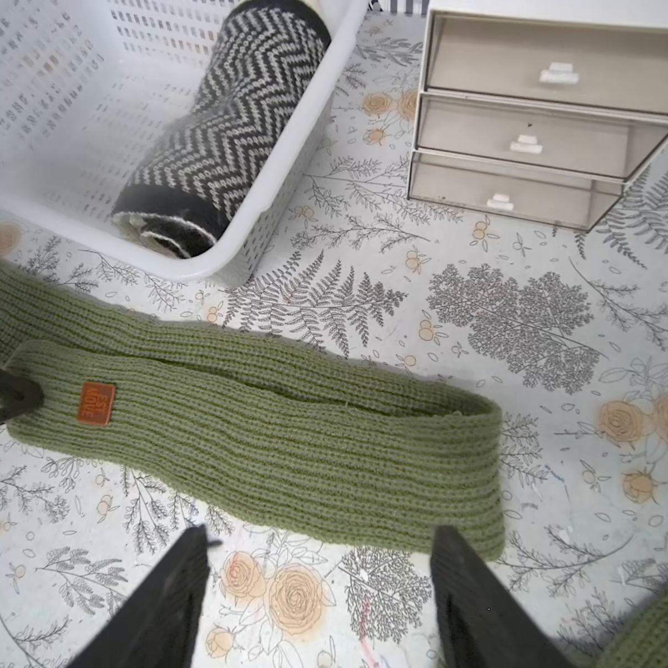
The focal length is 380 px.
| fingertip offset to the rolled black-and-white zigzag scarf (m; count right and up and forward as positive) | -0.063, 0.088, 0.221 |
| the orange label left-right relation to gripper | left |
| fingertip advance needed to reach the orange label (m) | 0.195 |
